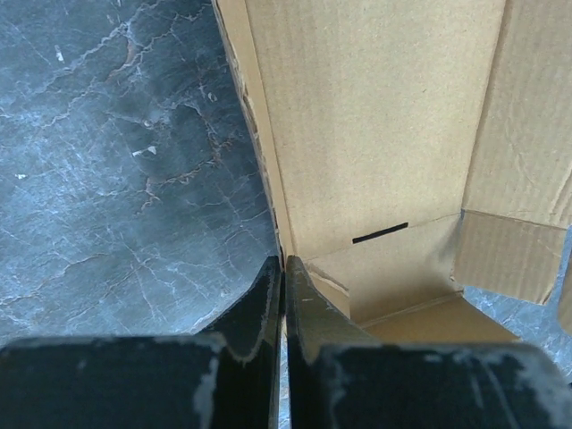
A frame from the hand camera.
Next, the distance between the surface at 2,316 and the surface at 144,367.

16.3 centimeters

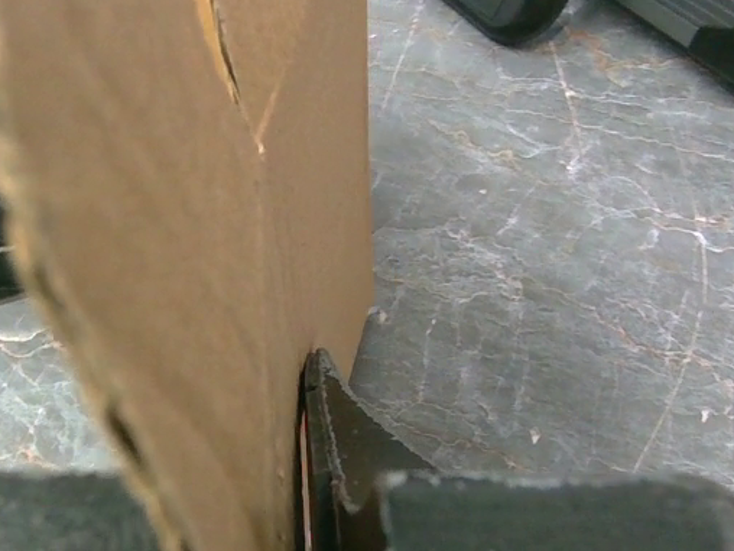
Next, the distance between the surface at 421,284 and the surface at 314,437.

17.6 centimeters

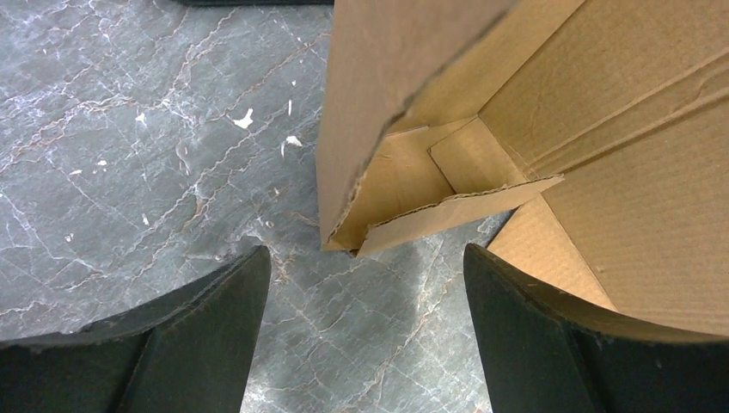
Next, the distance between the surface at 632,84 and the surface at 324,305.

14.7 centimeters

